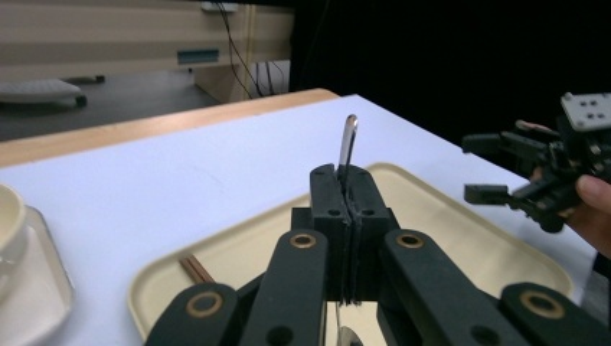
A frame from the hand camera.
- Which one is more distant from the lens: pixel [58, 110] or pixel [541, 225]?
= pixel [58, 110]
- Which one is more distant from the lens: pixel [195, 72] or pixel [287, 152]?
= pixel [195, 72]
- Which one is more distant from the lens: pixel [310, 92] or pixel [513, 182]?
= pixel [310, 92]
